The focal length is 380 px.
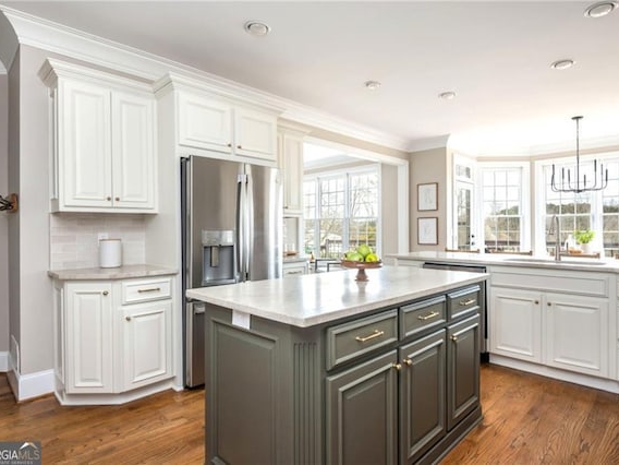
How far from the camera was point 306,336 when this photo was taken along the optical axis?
140cm

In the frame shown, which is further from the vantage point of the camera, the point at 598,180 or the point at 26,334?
the point at 598,180

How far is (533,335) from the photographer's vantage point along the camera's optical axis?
313 centimetres

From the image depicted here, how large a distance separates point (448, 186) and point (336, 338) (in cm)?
508

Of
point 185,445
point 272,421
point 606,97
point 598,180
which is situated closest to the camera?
point 272,421

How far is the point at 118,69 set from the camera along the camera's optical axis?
3.11 meters

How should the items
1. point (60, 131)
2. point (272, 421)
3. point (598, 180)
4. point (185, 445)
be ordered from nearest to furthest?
1. point (272, 421)
2. point (185, 445)
3. point (60, 131)
4. point (598, 180)

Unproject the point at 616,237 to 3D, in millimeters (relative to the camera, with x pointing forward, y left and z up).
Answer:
(5753, -4709, -75)

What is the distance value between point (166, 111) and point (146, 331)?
5.57ft

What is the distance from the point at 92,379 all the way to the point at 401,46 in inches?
130

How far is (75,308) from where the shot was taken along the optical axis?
2631 millimetres

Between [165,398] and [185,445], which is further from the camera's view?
[165,398]

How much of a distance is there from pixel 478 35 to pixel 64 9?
2.85 m

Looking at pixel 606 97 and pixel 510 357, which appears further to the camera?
pixel 606 97

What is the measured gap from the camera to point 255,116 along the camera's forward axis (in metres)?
3.50

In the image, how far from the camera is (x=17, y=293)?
2.84m

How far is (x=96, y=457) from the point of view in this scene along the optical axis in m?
2.07

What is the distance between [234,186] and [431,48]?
1900 millimetres

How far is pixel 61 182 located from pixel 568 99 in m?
4.91

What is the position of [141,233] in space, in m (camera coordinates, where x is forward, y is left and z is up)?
(3.39, 1.46, 0.00)

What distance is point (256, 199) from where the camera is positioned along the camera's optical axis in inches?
128

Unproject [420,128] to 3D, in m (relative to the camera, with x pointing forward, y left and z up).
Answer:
(5.40, -1.57, 1.48)

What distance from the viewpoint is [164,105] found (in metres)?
3.11
